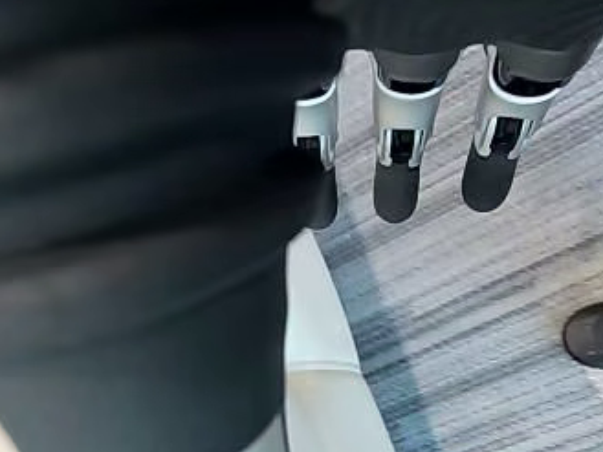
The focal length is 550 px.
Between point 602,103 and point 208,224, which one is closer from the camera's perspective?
point 208,224

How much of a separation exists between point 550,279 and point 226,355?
0.56 metres

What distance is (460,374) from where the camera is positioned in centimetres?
57.8

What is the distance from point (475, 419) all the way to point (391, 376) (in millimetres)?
103

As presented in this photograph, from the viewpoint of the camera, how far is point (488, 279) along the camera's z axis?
58.5 centimetres

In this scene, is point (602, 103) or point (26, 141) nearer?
point (26, 141)

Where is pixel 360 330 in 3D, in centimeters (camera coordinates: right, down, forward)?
(7.0, 12.4, 64.1)

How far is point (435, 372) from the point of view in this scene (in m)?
0.59

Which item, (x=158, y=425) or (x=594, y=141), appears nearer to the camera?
(x=158, y=425)

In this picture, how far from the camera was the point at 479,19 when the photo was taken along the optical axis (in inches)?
3.35

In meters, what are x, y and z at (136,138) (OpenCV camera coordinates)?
(-0.014, -0.007, 0.050)

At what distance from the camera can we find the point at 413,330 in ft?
2.01

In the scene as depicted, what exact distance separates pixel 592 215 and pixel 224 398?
0.57 metres

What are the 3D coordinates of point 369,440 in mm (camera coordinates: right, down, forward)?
(63, 197, 493)

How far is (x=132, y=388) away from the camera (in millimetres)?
56

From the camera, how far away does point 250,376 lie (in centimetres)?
6.5

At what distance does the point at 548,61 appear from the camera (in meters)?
0.11

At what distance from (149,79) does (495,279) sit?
1.909 feet

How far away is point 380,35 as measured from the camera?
0.293 feet

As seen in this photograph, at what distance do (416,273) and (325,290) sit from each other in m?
0.12

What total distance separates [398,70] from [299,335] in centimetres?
36.1
